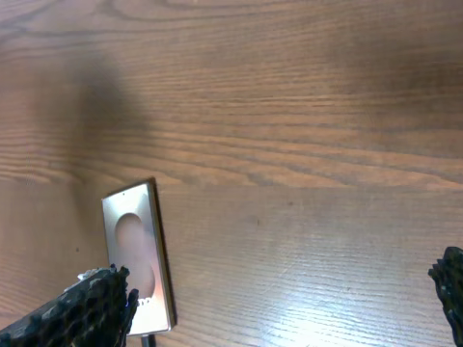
Prompt: Where does the phone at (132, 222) sit, left or right, with respect to the gripper?
Response: Left

Prompt: Looking down the gripper's axis, how far ahead of the tips is the phone?
Response: 23.2 cm

